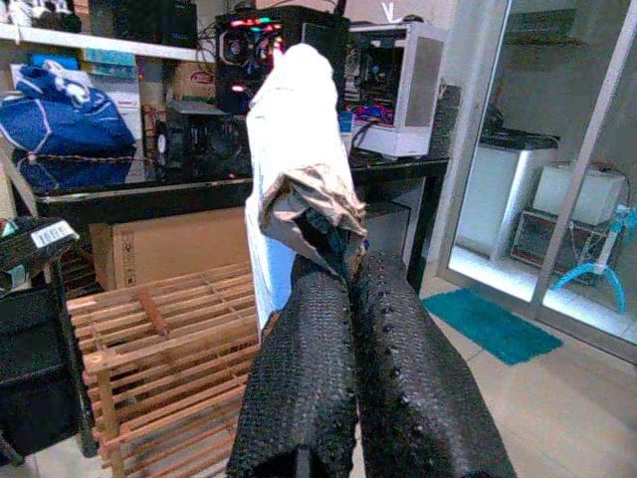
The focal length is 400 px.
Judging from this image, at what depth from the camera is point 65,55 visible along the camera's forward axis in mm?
1283

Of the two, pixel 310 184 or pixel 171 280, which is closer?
pixel 310 184

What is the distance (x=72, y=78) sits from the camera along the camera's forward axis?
3.854 feet

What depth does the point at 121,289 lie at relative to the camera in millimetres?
904

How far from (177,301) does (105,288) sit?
0.648 feet

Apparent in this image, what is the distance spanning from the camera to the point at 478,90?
158.3 centimetres

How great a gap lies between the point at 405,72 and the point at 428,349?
134.2cm

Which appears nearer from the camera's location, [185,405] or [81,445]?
[185,405]

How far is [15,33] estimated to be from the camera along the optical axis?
117.5cm

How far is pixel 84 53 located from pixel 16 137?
38.1cm

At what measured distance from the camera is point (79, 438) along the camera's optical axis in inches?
40.35

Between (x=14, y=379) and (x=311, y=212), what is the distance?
1128 mm

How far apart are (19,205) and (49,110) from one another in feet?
1.187

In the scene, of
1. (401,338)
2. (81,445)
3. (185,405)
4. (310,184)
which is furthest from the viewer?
(81,445)

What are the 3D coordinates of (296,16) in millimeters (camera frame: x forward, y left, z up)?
(1045, 58, 585)

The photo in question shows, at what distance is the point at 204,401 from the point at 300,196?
87.6 centimetres

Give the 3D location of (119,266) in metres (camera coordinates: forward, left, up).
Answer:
(0.928, 0.464, -0.067)

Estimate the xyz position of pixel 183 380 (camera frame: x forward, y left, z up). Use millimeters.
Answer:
(965, 327, -348)

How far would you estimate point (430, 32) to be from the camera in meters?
1.258

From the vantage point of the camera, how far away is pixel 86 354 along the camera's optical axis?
743 millimetres

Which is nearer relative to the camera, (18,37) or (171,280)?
(171,280)

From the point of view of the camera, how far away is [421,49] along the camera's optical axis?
1.262m

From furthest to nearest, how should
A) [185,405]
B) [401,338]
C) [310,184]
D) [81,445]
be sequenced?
[81,445] → [185,405] → [310,184] → [401,338]
